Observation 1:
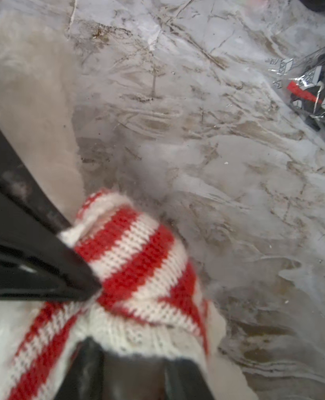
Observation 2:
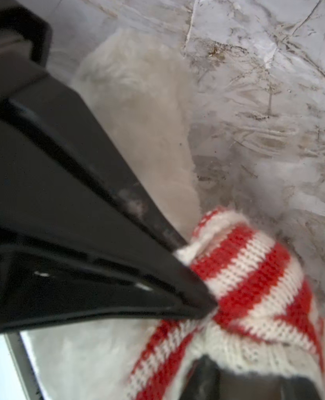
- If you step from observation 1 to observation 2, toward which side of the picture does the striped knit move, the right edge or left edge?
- Right edge.
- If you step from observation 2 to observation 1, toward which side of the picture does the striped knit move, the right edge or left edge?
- Left edge.
